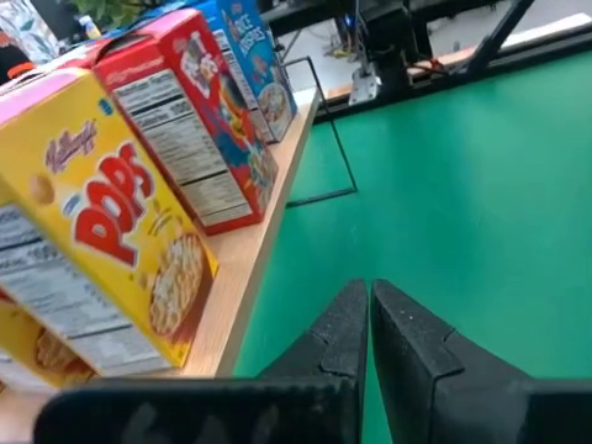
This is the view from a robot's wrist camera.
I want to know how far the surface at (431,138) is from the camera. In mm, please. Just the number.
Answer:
554
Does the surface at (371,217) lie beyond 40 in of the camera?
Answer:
no
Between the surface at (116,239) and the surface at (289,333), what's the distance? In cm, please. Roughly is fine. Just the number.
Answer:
24
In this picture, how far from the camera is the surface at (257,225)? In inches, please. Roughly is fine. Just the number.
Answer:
10
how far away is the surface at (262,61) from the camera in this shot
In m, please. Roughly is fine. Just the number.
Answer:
0.35
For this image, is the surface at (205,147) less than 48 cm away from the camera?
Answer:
yes
